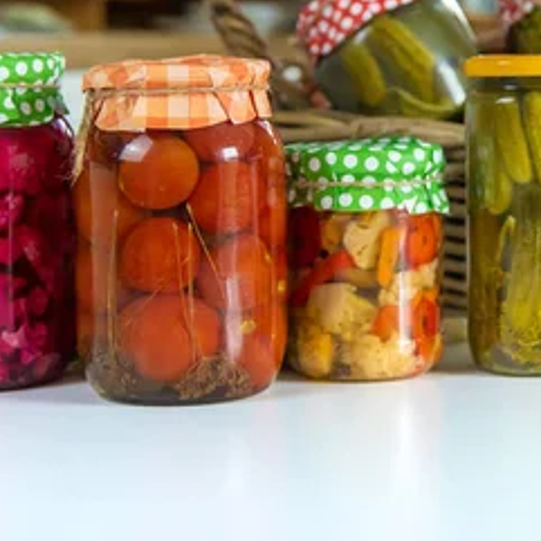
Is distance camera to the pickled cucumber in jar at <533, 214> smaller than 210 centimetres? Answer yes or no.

yes

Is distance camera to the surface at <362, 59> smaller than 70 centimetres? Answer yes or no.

no

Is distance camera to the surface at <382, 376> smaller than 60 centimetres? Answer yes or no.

no

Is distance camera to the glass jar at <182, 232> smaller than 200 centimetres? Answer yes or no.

yes

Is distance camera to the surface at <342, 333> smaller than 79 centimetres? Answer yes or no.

no

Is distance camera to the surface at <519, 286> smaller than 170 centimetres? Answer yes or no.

yes

